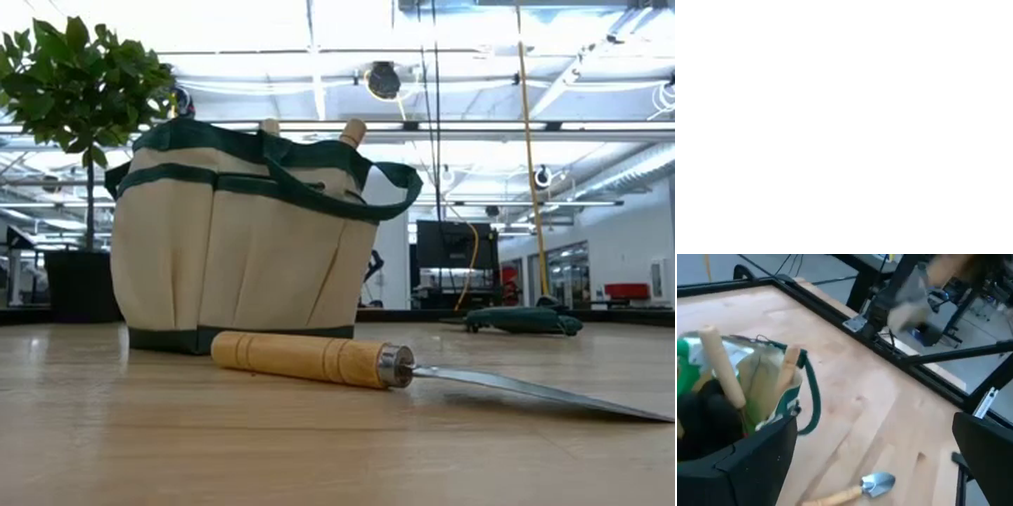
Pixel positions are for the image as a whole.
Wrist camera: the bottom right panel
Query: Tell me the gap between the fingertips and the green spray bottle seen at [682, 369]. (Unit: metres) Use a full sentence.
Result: The Euclidean distance from the gripper fingertips to the green spray bottle seen at [682, 369] is 0.197 m.
